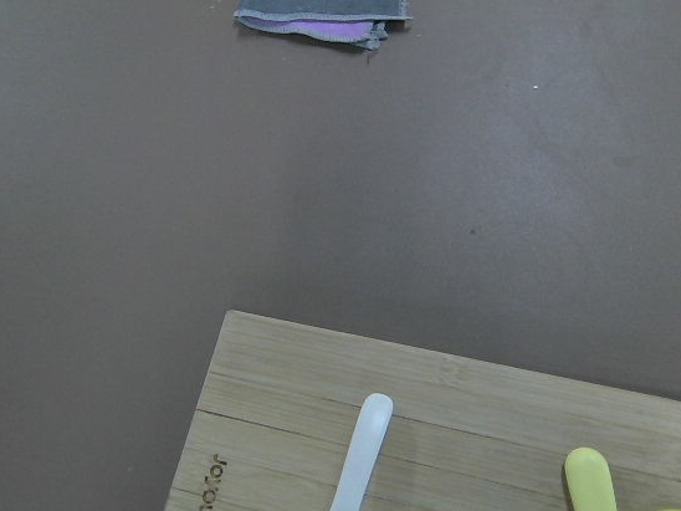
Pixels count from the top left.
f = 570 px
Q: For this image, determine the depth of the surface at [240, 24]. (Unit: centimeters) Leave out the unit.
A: 46.6
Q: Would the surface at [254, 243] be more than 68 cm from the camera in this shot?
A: No
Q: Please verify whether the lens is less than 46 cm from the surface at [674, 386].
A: Yes
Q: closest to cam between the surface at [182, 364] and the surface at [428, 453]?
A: surface at [428, 453]
